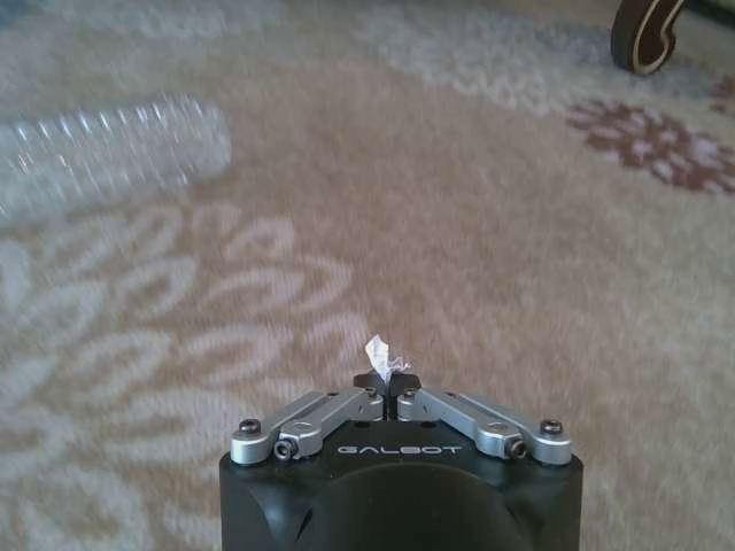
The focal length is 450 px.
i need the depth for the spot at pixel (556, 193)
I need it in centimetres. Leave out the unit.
41.2

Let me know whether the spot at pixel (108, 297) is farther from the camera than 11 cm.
Yes

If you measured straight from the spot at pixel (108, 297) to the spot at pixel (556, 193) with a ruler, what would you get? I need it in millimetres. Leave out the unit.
372

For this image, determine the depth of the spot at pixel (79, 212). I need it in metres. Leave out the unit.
0.301

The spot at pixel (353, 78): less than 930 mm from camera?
Yes

